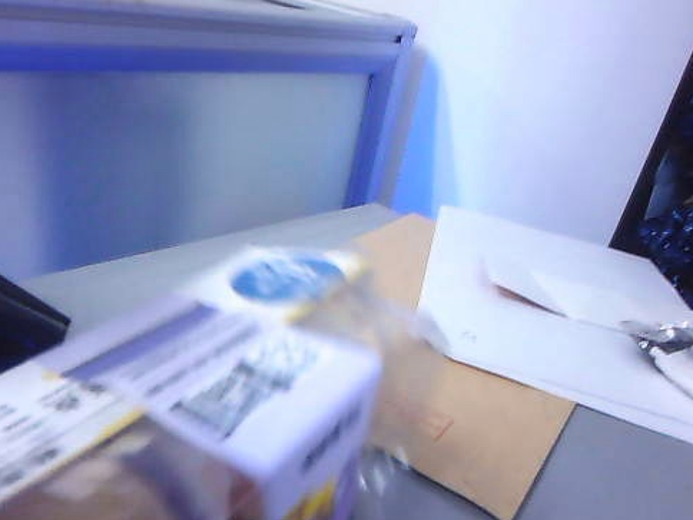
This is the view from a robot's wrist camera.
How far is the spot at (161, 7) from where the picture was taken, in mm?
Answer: Estimated at 432 millimetres.
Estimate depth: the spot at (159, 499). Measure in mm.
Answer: It's about 103 millimetres away.
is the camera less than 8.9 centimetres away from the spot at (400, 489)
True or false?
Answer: False.
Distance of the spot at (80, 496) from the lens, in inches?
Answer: Roughly 4.0 inches.
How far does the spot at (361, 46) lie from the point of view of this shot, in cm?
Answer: 61.8 centimetres.
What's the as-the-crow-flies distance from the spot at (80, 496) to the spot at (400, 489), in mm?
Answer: They're about 123 millimetres apart.
